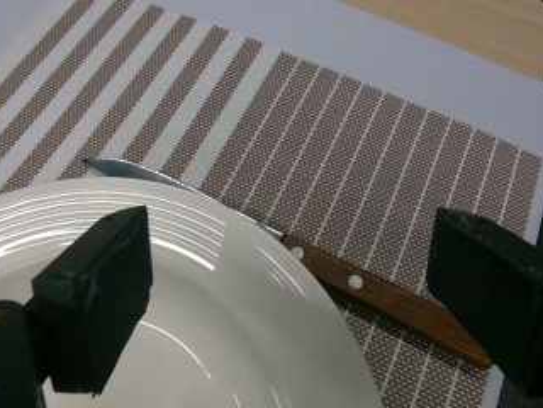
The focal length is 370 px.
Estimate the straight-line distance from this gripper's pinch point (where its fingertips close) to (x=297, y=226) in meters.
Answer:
0.06

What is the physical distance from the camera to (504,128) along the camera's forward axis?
0.20 m

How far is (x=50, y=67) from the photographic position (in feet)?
0.68

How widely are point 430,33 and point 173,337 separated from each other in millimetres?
244

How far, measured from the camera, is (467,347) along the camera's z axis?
15.0cm

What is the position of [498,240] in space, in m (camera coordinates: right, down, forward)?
(0.046, 0.007, 0.076)

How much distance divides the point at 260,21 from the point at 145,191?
0.454 feet

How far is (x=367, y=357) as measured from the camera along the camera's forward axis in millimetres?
157

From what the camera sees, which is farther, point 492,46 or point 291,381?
point 492,46

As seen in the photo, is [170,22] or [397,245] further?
[170,22]

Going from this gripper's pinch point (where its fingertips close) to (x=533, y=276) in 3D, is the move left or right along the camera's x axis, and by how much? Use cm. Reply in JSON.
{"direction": "right", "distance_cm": 4.1}

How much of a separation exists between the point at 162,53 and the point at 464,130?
17.3 centimetres

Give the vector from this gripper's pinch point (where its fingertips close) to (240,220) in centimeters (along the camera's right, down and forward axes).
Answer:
(-1.6, 0.0, 2.8)

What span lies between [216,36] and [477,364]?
0.693 feet

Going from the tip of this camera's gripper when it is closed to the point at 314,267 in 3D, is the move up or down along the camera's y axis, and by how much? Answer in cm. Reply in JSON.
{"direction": "down", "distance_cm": 2.1}

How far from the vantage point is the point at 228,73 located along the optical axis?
20.7 cm

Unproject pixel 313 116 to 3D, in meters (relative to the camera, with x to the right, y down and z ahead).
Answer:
(0.022, -0.047, 0.198)

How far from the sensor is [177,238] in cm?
14.2

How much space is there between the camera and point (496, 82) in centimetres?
21.1

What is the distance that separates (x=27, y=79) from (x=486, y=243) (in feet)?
0.78

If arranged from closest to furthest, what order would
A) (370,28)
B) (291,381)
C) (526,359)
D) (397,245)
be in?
(526,359)
(291,381)
(397,245)
(370,28)

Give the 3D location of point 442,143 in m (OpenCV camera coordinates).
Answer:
(0.089, -0.031, 0.195)

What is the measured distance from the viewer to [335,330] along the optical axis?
12.7cm

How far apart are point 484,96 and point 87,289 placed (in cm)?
22.1

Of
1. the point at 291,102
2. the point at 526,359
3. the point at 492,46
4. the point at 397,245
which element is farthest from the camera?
the point at 492,46

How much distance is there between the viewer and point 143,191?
0.475 feet

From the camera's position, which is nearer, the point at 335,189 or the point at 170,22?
the point at 335,189
